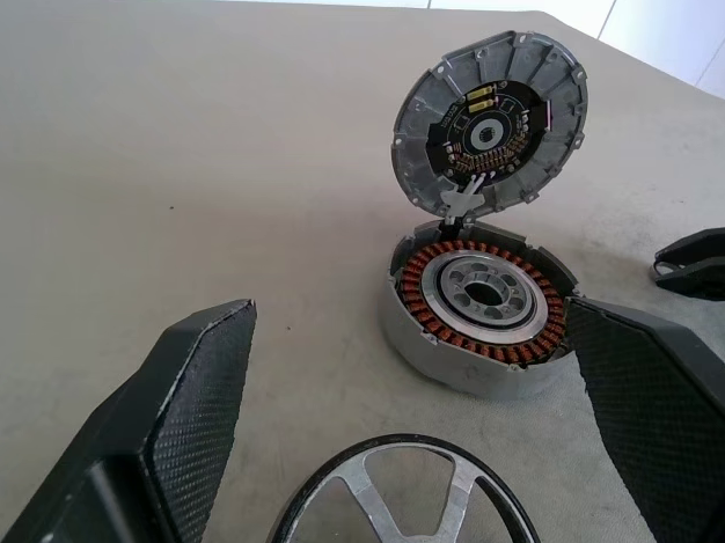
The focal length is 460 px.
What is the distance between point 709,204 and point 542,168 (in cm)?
22.4

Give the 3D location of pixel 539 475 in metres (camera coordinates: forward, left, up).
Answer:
(0.169, -0.066, -0.076)

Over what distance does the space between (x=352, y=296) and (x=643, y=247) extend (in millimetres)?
196

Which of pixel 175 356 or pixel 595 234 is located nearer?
pixel 175 356

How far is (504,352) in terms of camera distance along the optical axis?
0.179 metres

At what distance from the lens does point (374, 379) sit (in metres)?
0.187

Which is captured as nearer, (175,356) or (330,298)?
(175,356)

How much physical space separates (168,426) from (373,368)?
5.30 inches

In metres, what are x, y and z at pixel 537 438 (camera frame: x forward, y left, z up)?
(0.181, -0.070, -0.067)

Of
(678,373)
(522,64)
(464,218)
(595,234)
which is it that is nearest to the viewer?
(678,373)

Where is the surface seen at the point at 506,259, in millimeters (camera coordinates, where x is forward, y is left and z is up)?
(216, -68, 5)

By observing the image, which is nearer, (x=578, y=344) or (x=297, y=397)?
(x=578, y=344)

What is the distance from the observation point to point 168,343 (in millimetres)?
72

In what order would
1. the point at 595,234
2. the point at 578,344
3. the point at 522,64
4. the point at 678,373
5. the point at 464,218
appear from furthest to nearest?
the point at 595,234
the point at 464,218
the point at 522,64
the point at 578,344
the point at 678,373

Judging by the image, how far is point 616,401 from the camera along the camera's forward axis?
83 mm

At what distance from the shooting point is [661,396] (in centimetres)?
7.1

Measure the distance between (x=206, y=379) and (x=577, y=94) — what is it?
6.91 inches

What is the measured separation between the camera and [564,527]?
155 mm

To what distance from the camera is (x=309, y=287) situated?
215 millimetres

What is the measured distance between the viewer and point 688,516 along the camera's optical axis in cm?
6.6

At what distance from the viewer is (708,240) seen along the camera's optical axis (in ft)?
0.807

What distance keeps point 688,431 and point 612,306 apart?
2.9 cm
